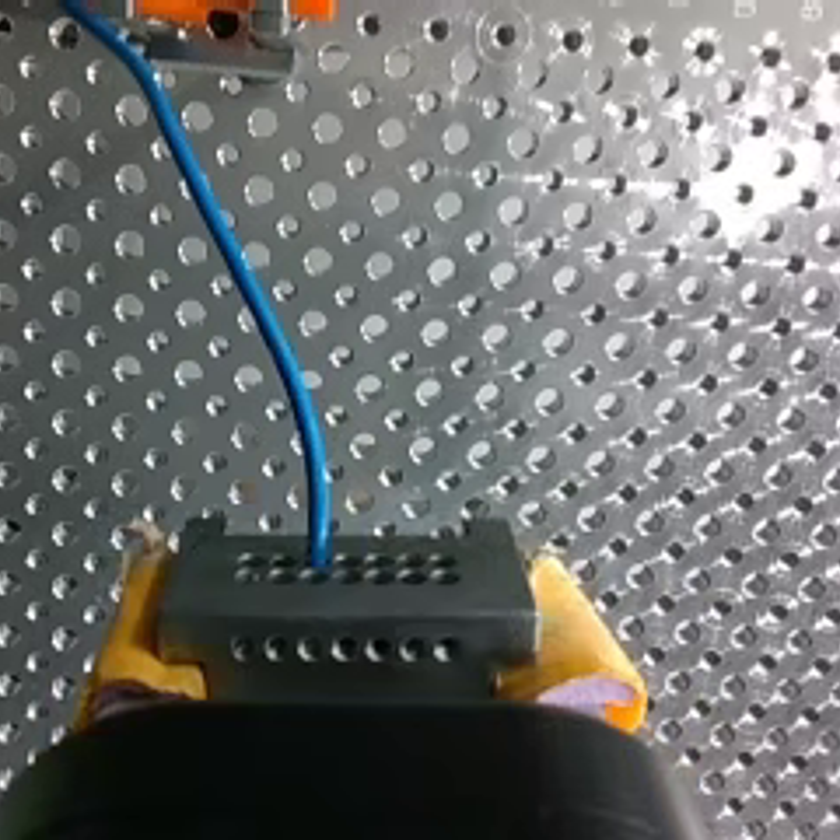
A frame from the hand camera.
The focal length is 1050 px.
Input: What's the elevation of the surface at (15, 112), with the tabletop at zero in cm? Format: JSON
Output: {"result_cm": 0.0}
